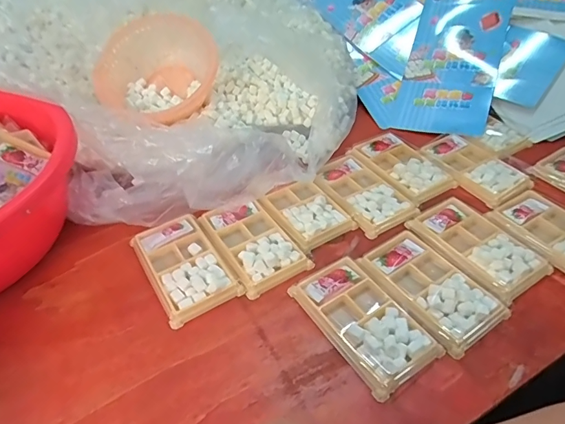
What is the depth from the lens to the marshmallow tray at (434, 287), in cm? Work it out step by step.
Edges: (385, 241), (482, 336)
Actual size across the line of sight ≈ 13.7 cm
Apparent size = √((482 − 385)² + (336 − 241)²) = 136 px
Focal length ≈ 430 px
Distance = focal length × actual size ÷ apparent size = 430 × 13.7 ÷ 136 = 43.3 cm
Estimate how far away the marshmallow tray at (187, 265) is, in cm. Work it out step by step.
Edges: (163, 224), (208, 310)
Actual size across the line of sight ≈ 10.7 cm
Apparent size = √((208 − 163)² + (310 − 224)²) = 97 px
Distance = focal length × actual size ÷ apparent size = 430 × 10.7 ÷ 97 = 47.4 cm
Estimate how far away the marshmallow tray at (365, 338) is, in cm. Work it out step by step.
Edges: (322, 268), (412, 376)
Actual size across the line of sight ≈ 13.6 cm
Apparent size = √((412 − 322)² + (376 − 268)²) = 141 px
Distance = focal length × actual size ÷ apparent size = 430 × 13.6 ÷ 141 = 41.5 cm
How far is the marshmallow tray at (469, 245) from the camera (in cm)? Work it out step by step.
Edges: (428, 208), (531, 286)
Actual size across the line of sight ≈ 14.1 cm
Apparent size = √((531 − 428)² + (286 − 208)²) = 129 px
Distance = focal length × actual size ÷ apparent size = 430 × 14.1 ÷ 129 = 47.0 cm
